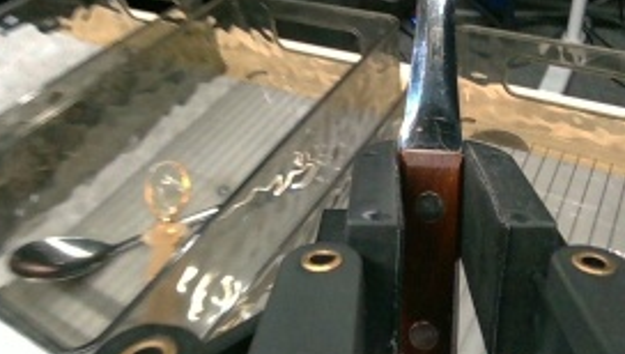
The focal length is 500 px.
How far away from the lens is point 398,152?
3.58 inches

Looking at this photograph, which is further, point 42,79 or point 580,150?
point 42,79

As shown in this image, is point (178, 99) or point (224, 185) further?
point (178, 99)

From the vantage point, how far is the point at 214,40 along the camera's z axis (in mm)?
405

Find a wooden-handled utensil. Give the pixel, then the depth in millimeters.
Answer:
(428, 77), 91 millimeters

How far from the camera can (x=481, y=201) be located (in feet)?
0.259

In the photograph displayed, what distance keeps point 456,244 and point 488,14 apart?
149.6cm

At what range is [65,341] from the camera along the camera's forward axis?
294 millimetres

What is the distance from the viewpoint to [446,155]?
0.088 meters

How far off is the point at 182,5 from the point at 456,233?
403 millimetres

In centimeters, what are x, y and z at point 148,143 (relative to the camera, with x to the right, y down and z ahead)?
(-11.8, -2.5, 38.2)

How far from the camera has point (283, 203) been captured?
272 millimetres

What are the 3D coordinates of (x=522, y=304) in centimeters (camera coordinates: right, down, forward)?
(3.1, 1.9, 7.0)

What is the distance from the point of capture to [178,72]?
384mm

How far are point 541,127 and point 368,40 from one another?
5.26 inches

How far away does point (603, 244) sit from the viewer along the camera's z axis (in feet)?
0.855

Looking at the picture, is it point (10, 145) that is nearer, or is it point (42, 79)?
point (10, 145)

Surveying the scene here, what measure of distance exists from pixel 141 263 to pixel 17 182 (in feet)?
0.296
